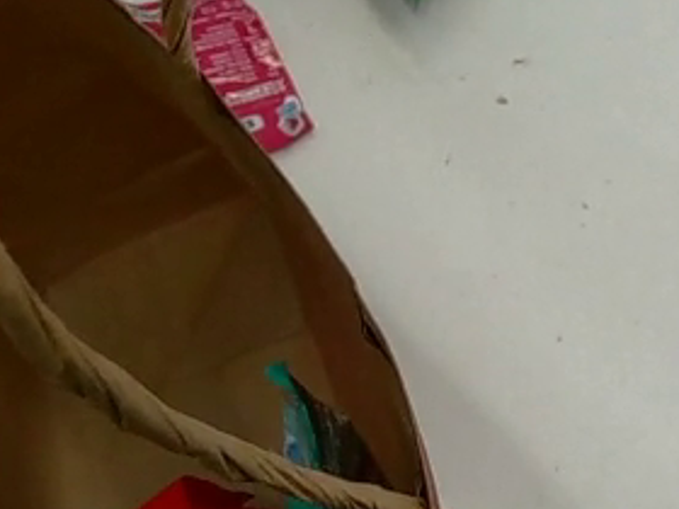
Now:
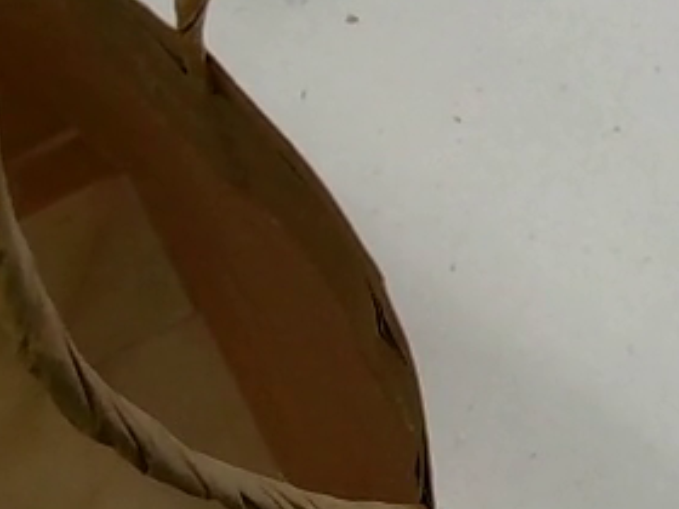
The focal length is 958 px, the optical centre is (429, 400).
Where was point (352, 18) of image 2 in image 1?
[502, 99]
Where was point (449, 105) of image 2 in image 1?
[578, 191]
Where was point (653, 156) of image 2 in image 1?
out of view
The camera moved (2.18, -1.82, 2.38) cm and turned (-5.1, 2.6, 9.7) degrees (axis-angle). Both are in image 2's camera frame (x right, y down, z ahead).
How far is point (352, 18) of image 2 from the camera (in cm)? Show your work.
Same point in image 1: (502, 99)
Lens distortion: small
Without the rotation = (502, 99) rotated by (5.1, -2.6, -9.7) degrees = (400, -1)
Shift in x = 400 - 352 = 48 px
Pixels from centre = 400 - 429 = -29 px
Depth = (focal length * move right - pixels from centre * move ahead) / shift = (958 * 2.18 - (-29) * 2.38) / 48 = (2088.44 - (-69.02)) / 48 = 2157.46 / 48 = 44.9 cm
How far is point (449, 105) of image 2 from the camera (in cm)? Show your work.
Same point in image 1: (578, 191)
Lens distortion: small
Without the rotation = (578, 191) rotated by (5.1, -2.6, -9.7) degrees = (492, 82)
Shift in x = 492 - 449 = 43 px
Pixels from centre = 492 - 429 = 63 px
Depth = (focal length * move right - pixels from centre * move ahead) / shift = (958 * 2.18 - 63 * 2.38) / 43 = (2088.44 - 149.94) / 43 = 1938.5 / 43 = 45.1 cm
